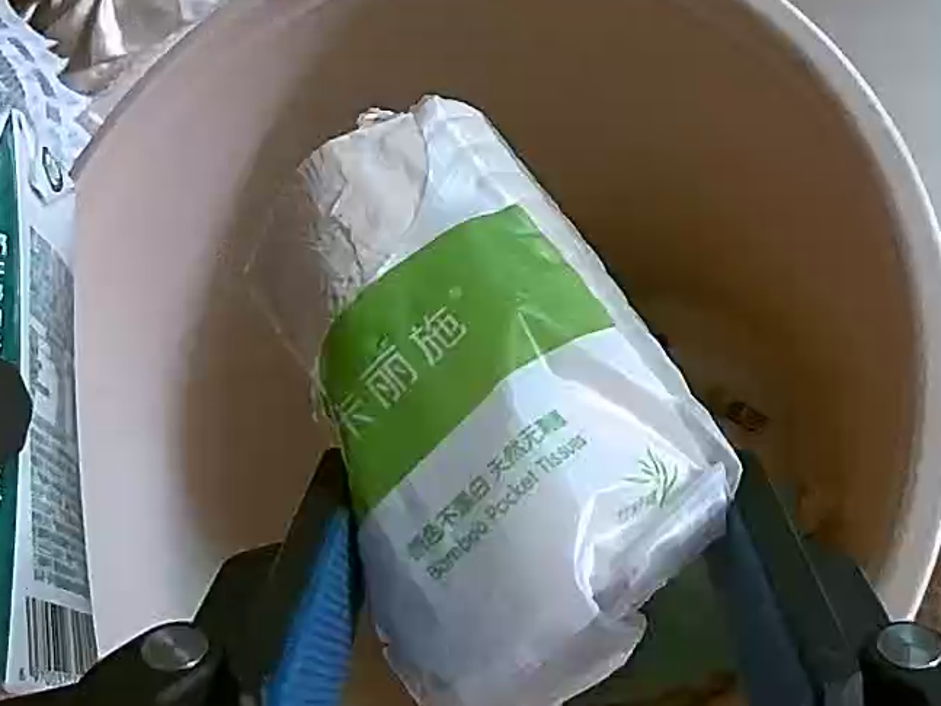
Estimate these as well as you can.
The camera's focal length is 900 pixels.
To put the round bin at pixel x=896, y=265 at the image centre by turning the camera, should the camera turn left or right?
A. left B. right
B. right

If the robot shifts sideways to the camera's right, does it go toward or away from the round bin at pixel x=896, y=265?
A. toward B. away from
A. toward

